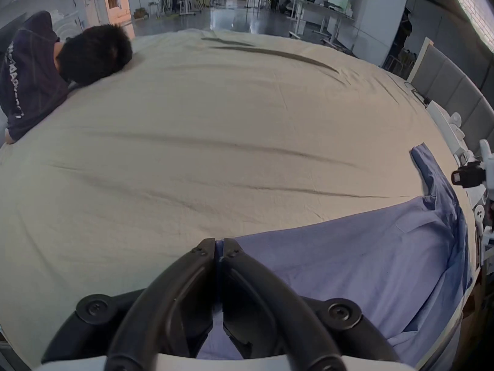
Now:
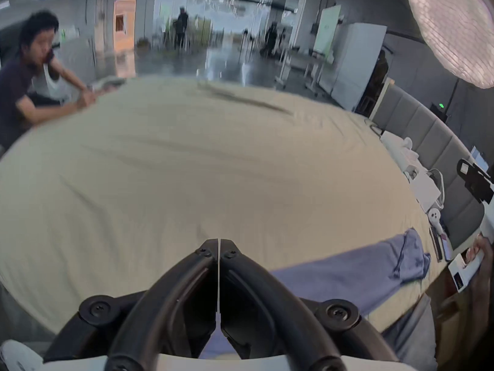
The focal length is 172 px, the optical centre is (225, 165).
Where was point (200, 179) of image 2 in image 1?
[206, 210]
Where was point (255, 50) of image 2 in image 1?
[263, 7]
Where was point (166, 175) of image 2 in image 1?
[142, 203]
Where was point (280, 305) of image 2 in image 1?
on the gripper
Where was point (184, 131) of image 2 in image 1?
[176, 104]
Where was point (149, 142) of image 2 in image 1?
[118, 133]
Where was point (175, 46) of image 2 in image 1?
[174, 10]
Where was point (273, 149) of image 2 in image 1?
[329, 128]
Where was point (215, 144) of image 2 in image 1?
[230, 125]
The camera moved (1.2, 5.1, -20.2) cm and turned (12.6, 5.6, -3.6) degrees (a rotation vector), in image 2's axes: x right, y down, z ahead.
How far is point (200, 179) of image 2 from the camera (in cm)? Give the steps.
Same point in image 1: (206, 210)
Lens distortion: small
Without the rotation = (206, 210) rotated by (-12.6, -5.6, 3.6) degrees = (182, 253)
Parallax in y = 253 − 179 = 74 px
Pixels from centre = 253 − 165 = 88 px
Depth = (focal length × move down − pixels from centre × move ahead) / parallax = (172 × 5.1 − 88 × (-20.2)) / 74 = (877.2 − (-1777.6)) / 74 = 2654.8 / 74 = 35.9 cm
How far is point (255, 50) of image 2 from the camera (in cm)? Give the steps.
Same point in image 1: (263, 7)
Lens distortion: too large to triangulate
Estimated depth ≈ 529.4 cm
